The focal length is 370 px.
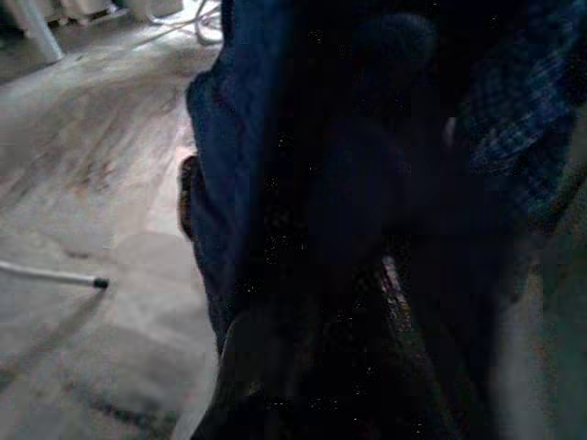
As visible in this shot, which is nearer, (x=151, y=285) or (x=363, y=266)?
(x=363, y=266)

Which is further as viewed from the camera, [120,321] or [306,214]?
[120,321]

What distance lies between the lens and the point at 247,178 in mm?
70

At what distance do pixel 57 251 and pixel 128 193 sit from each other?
0.244m

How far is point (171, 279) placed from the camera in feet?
2.906

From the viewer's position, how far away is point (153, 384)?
0.727 m

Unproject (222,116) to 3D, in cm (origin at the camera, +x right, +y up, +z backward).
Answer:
(-1.4, 1.9, -7.4)

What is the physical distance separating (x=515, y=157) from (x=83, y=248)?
3.169 ft

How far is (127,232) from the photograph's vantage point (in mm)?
981

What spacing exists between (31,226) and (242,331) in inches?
46.23

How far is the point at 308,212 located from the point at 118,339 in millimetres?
858

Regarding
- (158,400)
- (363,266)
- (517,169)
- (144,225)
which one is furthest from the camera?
(144,225)

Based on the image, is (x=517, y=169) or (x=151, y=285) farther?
(x=151, y=285)

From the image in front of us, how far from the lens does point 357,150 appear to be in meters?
0.064

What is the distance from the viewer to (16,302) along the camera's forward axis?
0.846 m

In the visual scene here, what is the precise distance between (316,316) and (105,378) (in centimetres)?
83.7

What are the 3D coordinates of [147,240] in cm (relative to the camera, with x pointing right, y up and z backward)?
(-38.2, -6.8, -96.1)

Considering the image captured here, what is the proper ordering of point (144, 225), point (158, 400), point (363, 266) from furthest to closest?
point (144, 225)
point (158, 400)
point (363, 266)

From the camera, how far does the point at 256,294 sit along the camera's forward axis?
0.227ft

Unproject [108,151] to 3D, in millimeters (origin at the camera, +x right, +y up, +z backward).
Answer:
(-617, 210, -1227)

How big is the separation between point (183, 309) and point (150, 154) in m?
0.603

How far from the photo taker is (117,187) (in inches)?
43.56

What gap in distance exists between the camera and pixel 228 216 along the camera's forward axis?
0.075 metres
